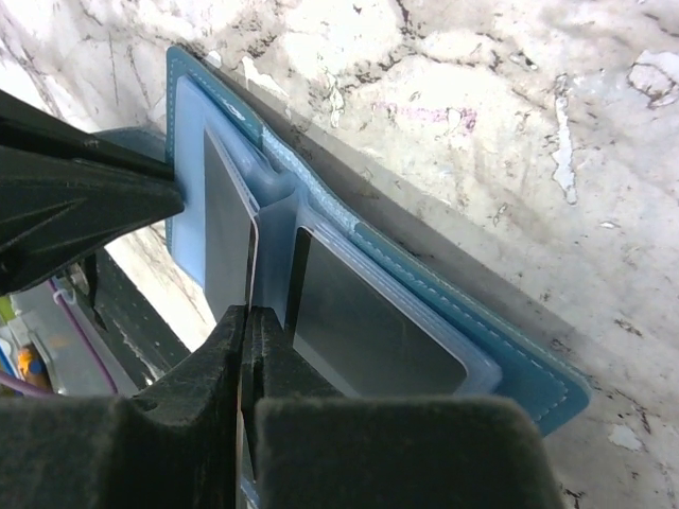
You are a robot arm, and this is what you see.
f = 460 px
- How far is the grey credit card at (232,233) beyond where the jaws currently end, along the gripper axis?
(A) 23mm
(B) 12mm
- (A) 23mm
